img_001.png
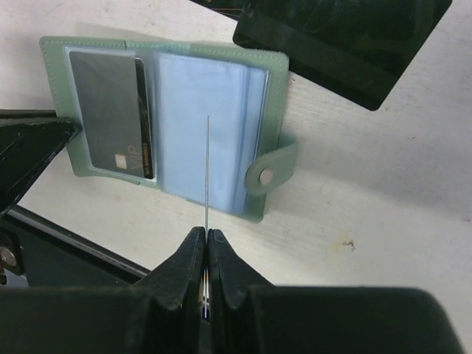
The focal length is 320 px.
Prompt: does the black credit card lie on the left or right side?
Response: left

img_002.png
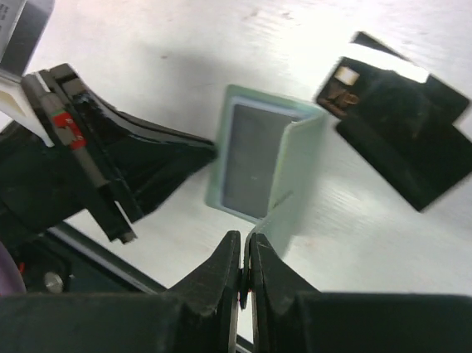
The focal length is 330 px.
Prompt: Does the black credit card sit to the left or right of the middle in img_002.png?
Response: right

